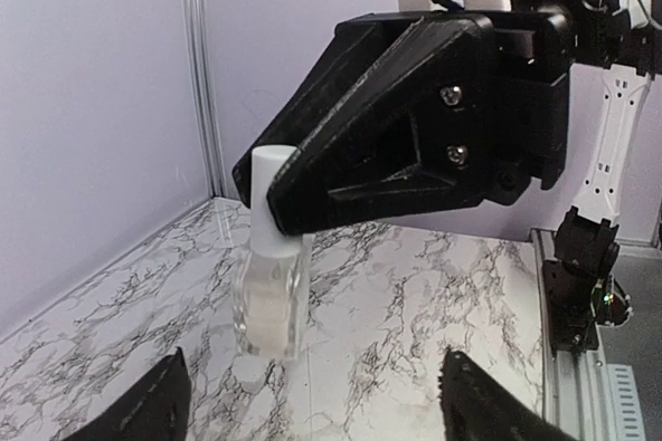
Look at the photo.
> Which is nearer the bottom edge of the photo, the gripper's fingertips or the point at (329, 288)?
The gripper's fingertips.
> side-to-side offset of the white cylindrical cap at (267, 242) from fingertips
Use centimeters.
Left 1.4 cm.
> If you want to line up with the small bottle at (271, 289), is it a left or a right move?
Left.
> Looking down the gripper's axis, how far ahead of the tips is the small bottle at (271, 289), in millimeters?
26 mm.
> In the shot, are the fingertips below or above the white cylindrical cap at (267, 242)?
Below.
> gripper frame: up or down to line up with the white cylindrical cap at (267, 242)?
Up.
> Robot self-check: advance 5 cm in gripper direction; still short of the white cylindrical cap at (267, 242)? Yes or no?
No.
